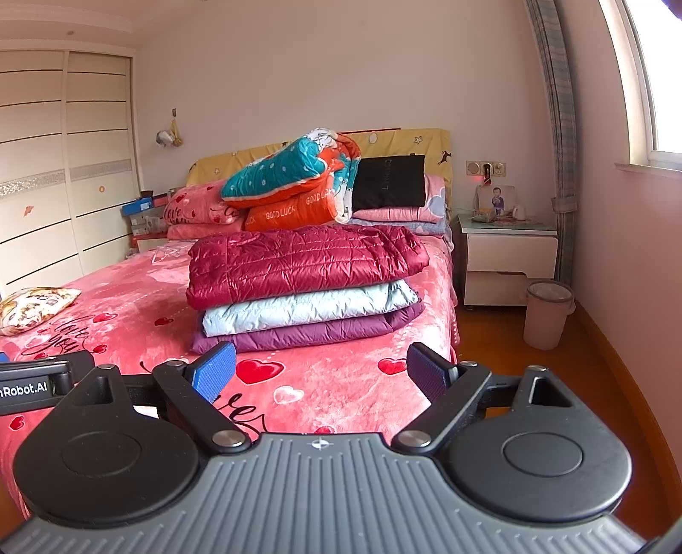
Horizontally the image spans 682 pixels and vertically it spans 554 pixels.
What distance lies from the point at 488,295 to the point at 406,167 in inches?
30.84

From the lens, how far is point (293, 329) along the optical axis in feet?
2.178

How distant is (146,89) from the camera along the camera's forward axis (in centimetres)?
220.3

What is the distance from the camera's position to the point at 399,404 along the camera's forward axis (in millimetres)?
462

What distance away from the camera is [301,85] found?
178.2cm

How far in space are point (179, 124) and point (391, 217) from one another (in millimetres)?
2002

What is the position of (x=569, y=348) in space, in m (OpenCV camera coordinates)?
(1.093, 0.329, 1.112)

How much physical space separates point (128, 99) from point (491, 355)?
3354 mm

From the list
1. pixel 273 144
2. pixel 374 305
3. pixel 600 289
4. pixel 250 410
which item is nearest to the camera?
pixel 250 410

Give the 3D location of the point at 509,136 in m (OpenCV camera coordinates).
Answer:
(1.026, -0.805, 1.471)

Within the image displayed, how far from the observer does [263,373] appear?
1.840 ft

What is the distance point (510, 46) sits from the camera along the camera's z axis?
4.089ft

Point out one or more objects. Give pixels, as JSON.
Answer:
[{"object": "window", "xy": [652, 77]}]

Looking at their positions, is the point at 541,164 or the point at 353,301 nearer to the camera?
the point at 353,301

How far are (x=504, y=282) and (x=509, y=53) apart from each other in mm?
1345

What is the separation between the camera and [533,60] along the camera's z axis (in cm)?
122.7

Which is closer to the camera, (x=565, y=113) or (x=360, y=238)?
(x=360, y=238)

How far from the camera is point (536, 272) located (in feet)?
4.387
